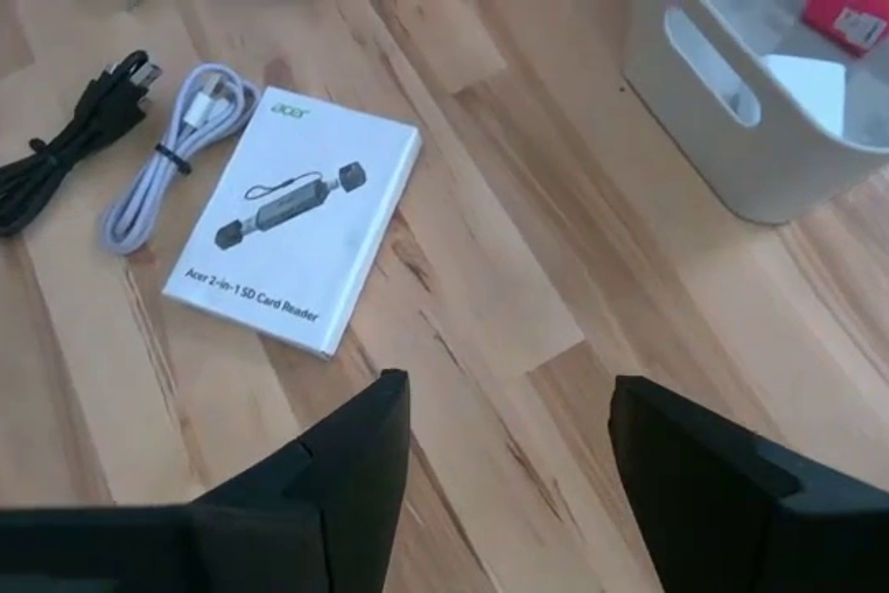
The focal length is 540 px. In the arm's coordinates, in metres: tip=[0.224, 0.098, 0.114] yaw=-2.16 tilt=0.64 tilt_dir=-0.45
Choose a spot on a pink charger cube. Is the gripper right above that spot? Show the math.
Pink charger cube: pixel (863, 32)
Going straight down, the gripper lands at: (519, 420)
Gap right in the image ~ 0.172 m
Gap up in the image ~ 0.181 m
Image right, in the arm's axes = (cos(yaw), sin(yaw)) = (cos(-2.16), sin(-2.16)) = (-0.556, -0.831)
Image up, in the arm's axes = (-sin(yaw), cos(yaw)) = (0.831, -0.556)
Move = gap right * image right + gap up * image up = 0.172 * (-0.556, -0.831) + 0.181 * (0.831, -0.556) = (0.055, -0.244) m
New position = tip + move = (0.224, 0.098) + (0.055, -0.244) = (0.279, -0.146) m
Length of the move = sqrt(0.055**2 + (-0.244)**2) = 0.250 m
Lined up (within 0.02 m)? 0.250 >= 0.02, so no
